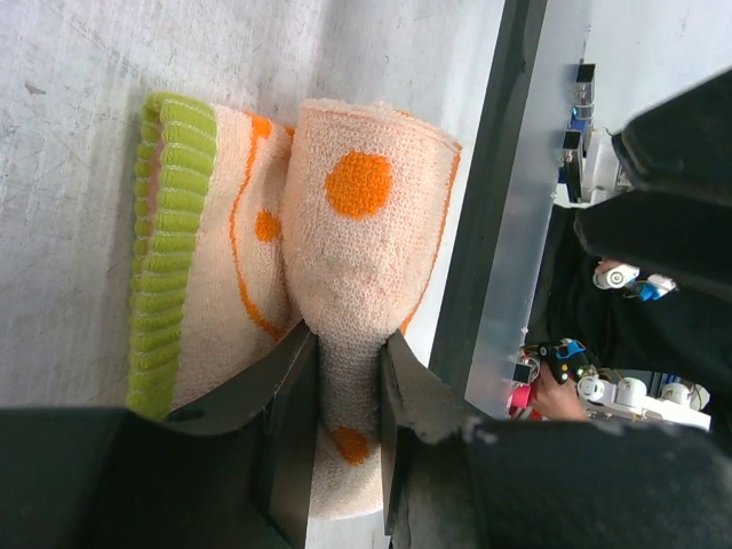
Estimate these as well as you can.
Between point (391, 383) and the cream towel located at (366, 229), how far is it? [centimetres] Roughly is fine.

4 cm.

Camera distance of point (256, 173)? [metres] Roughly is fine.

0.12 m.

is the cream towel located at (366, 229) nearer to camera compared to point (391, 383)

No.

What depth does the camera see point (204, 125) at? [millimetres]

101 mm.

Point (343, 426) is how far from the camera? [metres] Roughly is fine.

0.13 m.

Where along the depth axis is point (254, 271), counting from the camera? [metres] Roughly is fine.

0.13 m.

